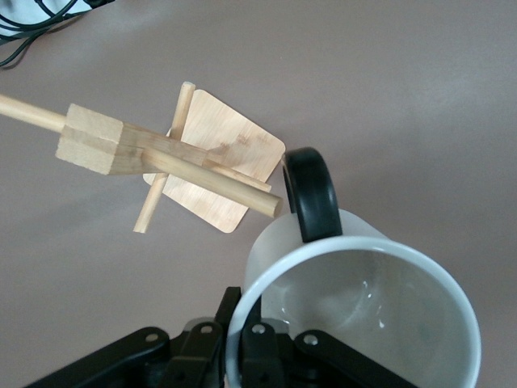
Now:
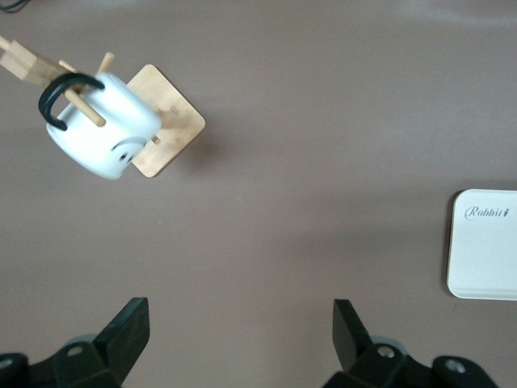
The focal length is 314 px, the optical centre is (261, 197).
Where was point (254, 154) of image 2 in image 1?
[355, 171]
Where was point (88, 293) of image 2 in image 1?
out of view
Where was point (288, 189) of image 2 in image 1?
[409, 205]
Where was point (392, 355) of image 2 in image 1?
on the gripper
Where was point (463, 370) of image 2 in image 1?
on the gripper
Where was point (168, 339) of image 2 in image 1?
out of view
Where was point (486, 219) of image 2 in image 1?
out of view
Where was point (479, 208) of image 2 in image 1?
out of view
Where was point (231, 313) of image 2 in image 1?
hidden
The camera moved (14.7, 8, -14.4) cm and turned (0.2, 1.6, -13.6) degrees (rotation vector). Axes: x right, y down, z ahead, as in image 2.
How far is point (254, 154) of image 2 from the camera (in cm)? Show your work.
Same point in image 1: (355, 171)
Lens distortion: small
Without the rotation = (355, 171) rotated by (-0.2, -1.6, 13.6) degrees = (349, 194)
Shift in x = 349 - 254 = 95 px
Pixels from centre = 349 - 261 = 88 px
Depth = (focal length * move right - pixels from centre * move ahead) / shift = (314 * 14.7 - 88 * (-14.4)) / 95 = (4615.8 - (-1267.2)) / 95 = 5883 / 95 = 61.9 cm
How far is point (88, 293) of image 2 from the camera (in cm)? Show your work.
Same point in image 1: out of view, so can't triangulate
Depth by eye: about 63.9 cm
